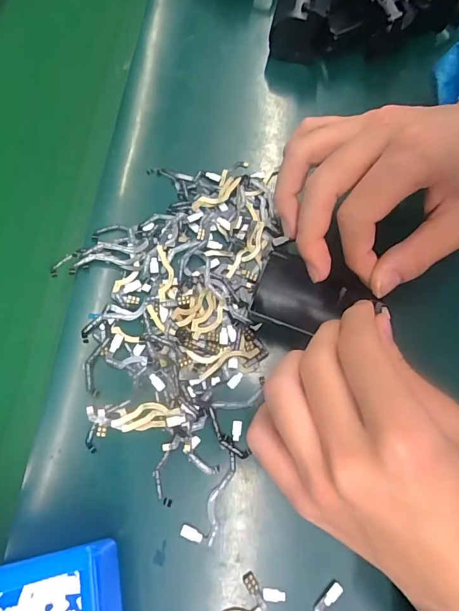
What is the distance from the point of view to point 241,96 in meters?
0.320

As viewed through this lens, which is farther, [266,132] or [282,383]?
[266,132]

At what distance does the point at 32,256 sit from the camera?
0.314 meters

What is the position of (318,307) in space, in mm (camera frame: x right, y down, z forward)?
(54, 0, 254)

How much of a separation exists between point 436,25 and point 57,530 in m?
0.445

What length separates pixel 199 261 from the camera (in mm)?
273

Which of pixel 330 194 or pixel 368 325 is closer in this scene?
pixel 368 325

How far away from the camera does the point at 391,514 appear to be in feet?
0.534

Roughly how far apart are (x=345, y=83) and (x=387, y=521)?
32.5 centimetres

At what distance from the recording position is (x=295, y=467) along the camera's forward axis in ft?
0.628

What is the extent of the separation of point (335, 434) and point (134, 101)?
10.88 inches

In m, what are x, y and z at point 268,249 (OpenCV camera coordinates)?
(0.026, -0.038, 0.278)

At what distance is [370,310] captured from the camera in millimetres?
206

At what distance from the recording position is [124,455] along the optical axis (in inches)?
9.38

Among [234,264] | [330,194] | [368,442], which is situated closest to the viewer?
[368,442]

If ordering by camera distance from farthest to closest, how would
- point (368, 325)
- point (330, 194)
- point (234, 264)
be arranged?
1. point (234, 264)
2. point (330, 194)
3. point (368, 325)

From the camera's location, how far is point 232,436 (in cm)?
24.2

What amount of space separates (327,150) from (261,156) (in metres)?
0.090

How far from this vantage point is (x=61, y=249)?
0.318m

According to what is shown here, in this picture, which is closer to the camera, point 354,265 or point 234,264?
point 354,265

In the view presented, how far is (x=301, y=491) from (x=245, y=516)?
5.7 cm

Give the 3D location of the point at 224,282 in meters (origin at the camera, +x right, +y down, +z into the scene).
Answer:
(-0.003, -0.015, 0.267)

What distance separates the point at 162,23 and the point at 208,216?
0.191m
